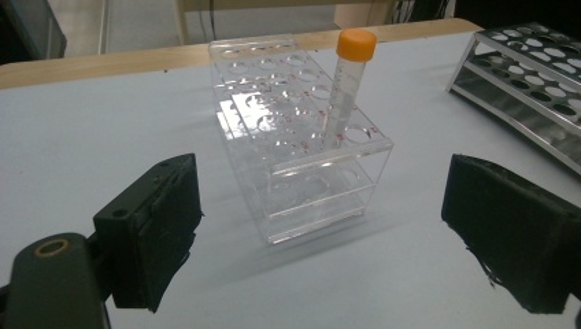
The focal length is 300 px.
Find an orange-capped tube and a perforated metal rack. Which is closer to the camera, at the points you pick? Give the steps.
Orange-capped tube: pixel (358, 40), depth ≈ 15.8 cm
Perforated metal rack: pixel (517, 74), depth ≈ 31.3 cm
Depths: 15.8 < 31.3
Closer to the camera: orange-capped tube
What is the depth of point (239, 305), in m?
0.176
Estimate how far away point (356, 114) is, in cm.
19.7
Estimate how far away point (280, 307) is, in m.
0.177
